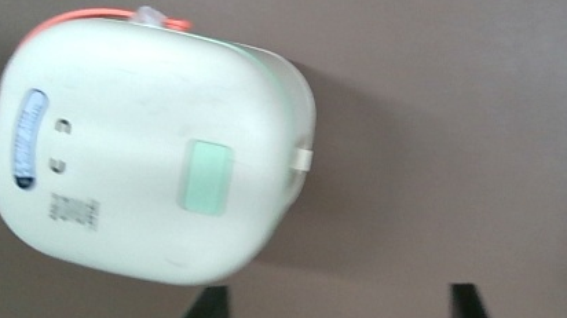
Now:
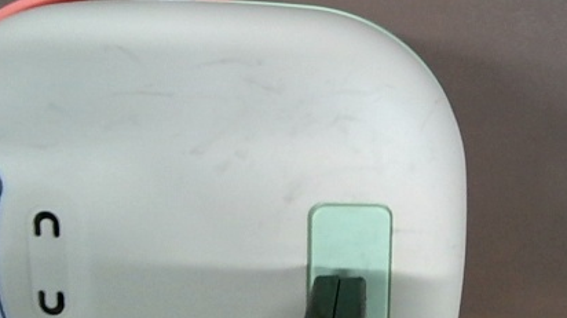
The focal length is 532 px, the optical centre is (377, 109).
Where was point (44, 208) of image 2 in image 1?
[64, 118]
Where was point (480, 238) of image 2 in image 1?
[347, 218]
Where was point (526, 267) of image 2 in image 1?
[376, 245]
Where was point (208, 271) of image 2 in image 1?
[137, 164]
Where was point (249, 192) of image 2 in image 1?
[164, 127]
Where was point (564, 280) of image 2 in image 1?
[402, 259]
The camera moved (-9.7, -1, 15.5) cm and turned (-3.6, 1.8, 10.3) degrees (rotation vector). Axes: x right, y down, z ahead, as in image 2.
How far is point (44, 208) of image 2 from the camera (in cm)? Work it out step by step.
Same point in image 1: (64, 118)
Lens distortion: small
Without the rotation = (64, 118) rotated by (3.6, -1.8, -10.3) degrees = (46, 143)
Disparity in y = 143 - 208 = -65 px
Pixels from centre = 143 - 109 = 34 px
Depth = (focal length × move down - pixels from centre × move ahead) / disparity = (532 × (-1) - 34 × 15.5) / (-65) = (-532 - 527) / (-65) = -1059 / (-65) = 16.3 cm
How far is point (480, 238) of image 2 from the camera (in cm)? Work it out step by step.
Same point in image 1: (347, 218)
Lens distortion: small
Without the rotation = (347, 218) rotated by (3.6, -1.8, -10.3) degrees = (348, 189)
Disparity in x = 348 - 480 = -132 px
Pixels from centre = 348 - 377 = -29 px
Depth = (focal length × move right - pixels from centre × move ahead) / disparity = (532 × (-9.7) - (-29) × 15.5) / (-132) = (-5160.4 - (-449.5)) / (-132) = -4710.9 / (-132) = 35.7 cm
